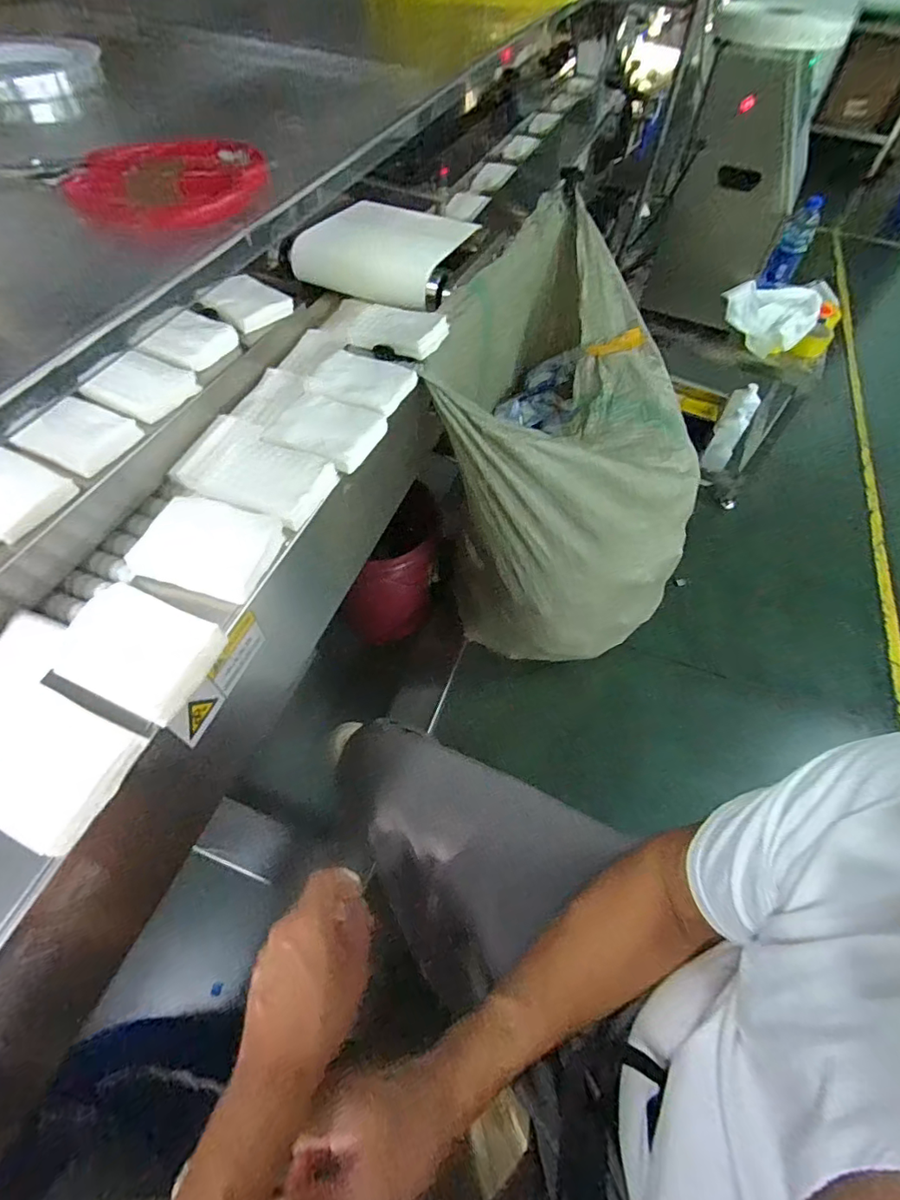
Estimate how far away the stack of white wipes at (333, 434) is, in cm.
50.7
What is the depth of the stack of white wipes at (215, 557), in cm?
42.3
